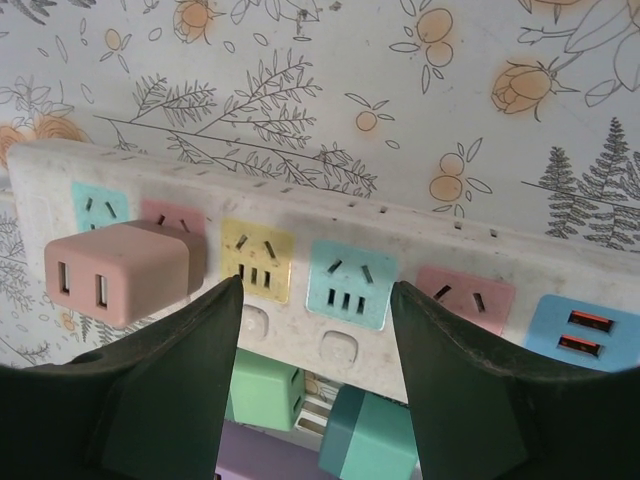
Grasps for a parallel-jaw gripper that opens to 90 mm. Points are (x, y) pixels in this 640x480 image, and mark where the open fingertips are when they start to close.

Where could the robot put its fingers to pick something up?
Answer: [[145, 170], [149, 328]]

